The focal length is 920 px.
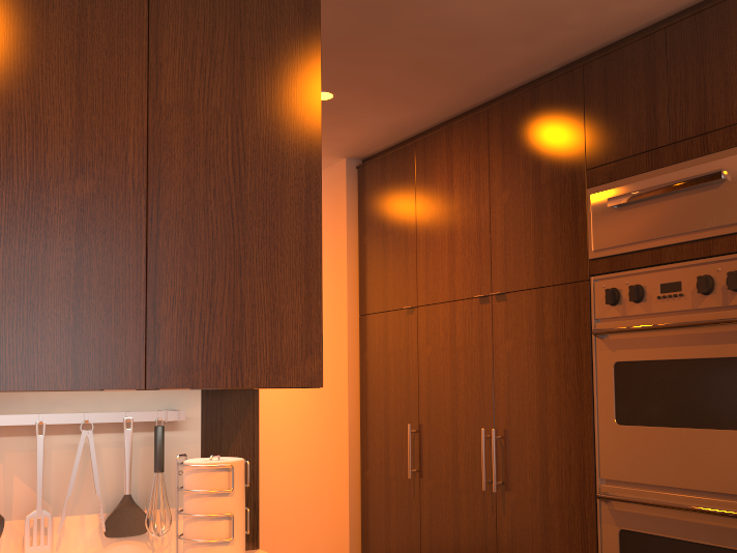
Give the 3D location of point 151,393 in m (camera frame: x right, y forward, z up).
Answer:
(-0.56, 2.38, -0.30)

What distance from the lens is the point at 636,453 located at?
303cm

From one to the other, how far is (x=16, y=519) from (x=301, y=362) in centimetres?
78

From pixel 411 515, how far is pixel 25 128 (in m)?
2.86

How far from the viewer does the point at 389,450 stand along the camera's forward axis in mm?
4499

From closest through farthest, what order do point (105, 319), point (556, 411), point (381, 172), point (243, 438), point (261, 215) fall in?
point (105, 319)
point (261, 215)
point (243, 438)
point (556, 411)
point (381, 172)

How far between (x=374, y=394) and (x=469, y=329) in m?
0.90

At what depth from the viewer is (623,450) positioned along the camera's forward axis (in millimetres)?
3080

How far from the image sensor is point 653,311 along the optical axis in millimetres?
2998

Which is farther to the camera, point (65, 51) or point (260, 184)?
point (260, 184)

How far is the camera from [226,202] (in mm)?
2209

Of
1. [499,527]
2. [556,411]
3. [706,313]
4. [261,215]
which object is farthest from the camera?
[499,527]

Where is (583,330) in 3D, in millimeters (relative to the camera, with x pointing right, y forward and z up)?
(779, 3308, -197)

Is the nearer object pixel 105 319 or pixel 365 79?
pixel 105 319

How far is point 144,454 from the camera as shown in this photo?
2.35 m

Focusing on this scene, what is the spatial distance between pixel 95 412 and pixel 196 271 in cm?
46

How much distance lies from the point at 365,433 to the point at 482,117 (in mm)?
1756

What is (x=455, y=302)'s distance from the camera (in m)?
4.05

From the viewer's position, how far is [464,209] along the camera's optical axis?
403 cm

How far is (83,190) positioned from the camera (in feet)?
6.74

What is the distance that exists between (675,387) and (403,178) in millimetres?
1985

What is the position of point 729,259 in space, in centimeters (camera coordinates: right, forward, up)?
(109, 276, 5)

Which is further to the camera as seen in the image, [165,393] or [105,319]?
[165,393]
